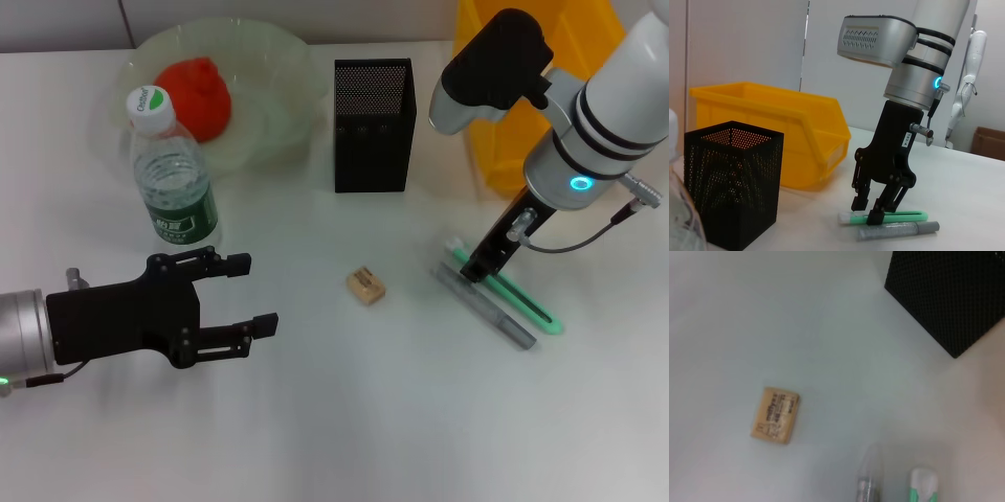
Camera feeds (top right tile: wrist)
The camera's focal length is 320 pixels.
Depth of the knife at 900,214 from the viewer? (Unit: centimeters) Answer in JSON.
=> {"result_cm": 42.4}
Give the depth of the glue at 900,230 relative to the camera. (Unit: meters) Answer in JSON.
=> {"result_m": 0.382}
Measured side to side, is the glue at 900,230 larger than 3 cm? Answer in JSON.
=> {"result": false}
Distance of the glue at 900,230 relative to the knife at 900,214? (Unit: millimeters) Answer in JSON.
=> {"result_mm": 44}
